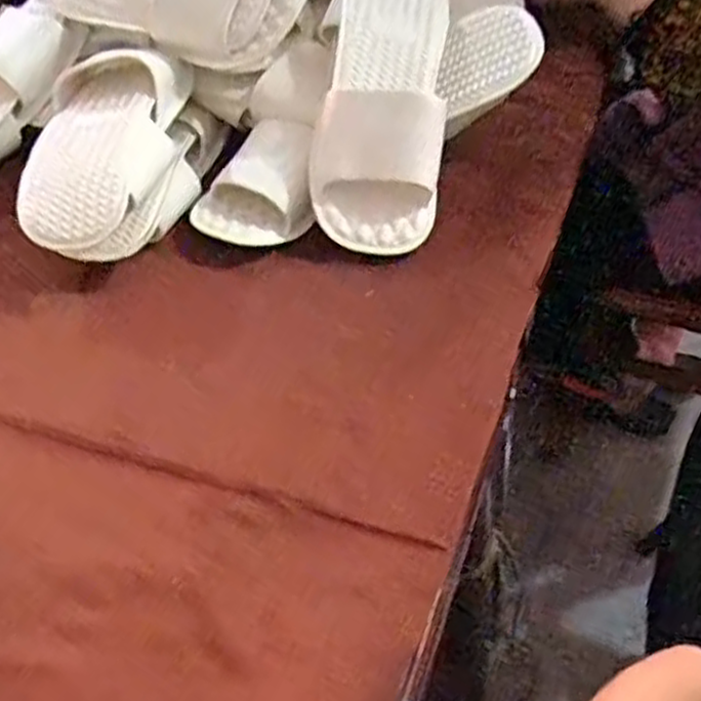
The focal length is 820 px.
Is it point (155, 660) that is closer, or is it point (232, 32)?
point (155, 660)

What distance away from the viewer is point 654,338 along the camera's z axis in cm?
121.2

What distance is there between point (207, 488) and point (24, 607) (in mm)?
118

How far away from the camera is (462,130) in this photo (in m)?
0.665

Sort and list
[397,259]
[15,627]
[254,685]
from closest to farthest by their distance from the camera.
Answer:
[254,685]
[15,627]
[397,259]

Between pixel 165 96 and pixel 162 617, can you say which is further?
pixel 165 96

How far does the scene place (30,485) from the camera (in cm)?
51.8

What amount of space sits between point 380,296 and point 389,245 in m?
0.041

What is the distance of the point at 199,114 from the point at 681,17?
1.557 ft

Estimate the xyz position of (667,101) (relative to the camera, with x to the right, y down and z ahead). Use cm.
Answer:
(33.8, -26.5, 86.1)

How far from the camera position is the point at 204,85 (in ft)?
2.352

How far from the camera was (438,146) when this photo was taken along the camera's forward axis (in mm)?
632

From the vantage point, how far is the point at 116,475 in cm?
51.5

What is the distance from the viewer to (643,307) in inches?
44.94

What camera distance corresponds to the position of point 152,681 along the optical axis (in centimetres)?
42.7

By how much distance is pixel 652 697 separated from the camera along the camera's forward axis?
0.375 m

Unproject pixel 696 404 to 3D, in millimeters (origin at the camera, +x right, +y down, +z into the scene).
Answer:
(517, 80, 1213)

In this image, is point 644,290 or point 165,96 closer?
point 165,96

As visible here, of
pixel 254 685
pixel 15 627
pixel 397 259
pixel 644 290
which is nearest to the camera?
pixel 254 685

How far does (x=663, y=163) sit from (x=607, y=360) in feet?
1.132

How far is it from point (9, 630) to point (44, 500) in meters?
0.081

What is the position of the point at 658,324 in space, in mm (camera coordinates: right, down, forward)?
(446, -38, 1175)

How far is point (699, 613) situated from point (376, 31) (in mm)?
688
